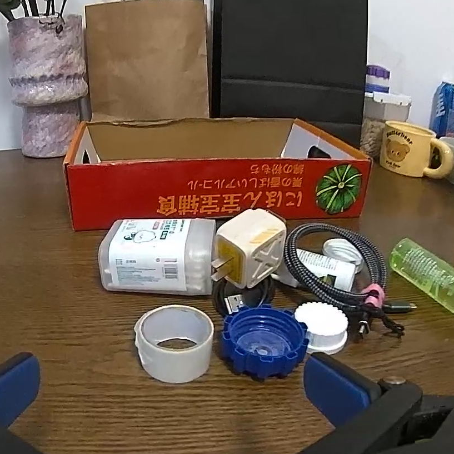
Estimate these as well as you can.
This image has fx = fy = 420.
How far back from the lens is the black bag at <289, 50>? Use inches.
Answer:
~23.5 in
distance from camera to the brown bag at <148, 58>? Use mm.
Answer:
~643 mm
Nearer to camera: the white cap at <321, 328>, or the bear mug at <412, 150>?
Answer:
the white cap
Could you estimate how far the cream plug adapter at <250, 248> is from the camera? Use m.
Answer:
~0.271 m
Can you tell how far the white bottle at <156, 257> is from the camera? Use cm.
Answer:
~29.6 cm
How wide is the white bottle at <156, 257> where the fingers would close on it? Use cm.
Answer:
~8.2 cm
